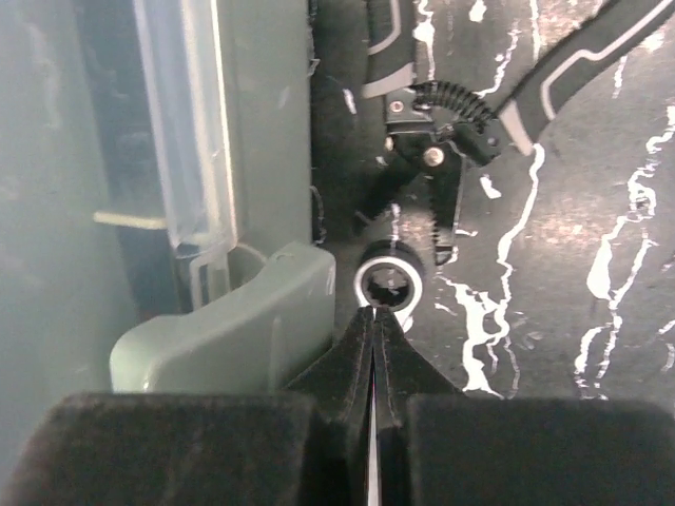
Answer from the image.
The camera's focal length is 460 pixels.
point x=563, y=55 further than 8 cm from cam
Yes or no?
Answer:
yes
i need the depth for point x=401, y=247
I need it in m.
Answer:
0.213 m
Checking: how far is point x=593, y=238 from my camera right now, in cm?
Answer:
18.8 cm
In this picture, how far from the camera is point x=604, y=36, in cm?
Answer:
15.6 cm
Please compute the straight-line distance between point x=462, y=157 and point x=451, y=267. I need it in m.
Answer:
0.053 m
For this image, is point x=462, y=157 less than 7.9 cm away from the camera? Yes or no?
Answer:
no
